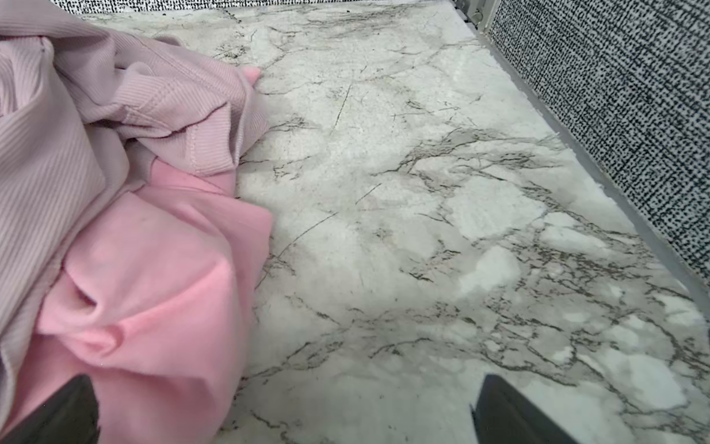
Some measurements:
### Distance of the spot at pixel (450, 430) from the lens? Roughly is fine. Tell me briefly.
Seen from the camera, the spot at pixel (450, 430) lies at a depth of 17 cm.

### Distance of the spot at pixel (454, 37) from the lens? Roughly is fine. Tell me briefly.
Seen from the camera, the spot at pixel (454, 37) lies at a depth of 36 cm.

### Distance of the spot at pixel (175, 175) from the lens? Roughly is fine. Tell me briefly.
Seen from the camera, the spot at pixel (175, 175) lies at a depth of 18 cm.

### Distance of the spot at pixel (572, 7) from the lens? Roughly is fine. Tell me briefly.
Seen from the camera, the spot at pixel (572, 7) lies at a depth of 35 cm.

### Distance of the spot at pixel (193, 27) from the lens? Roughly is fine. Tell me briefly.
Seen from the camera, the spot at pixel (193, 27) lies at a depth of 32 cm.

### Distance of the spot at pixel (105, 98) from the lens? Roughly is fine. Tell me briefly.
Seen from the camera, the spot at pixel (105, 98) lies at a depth of 16 cm.

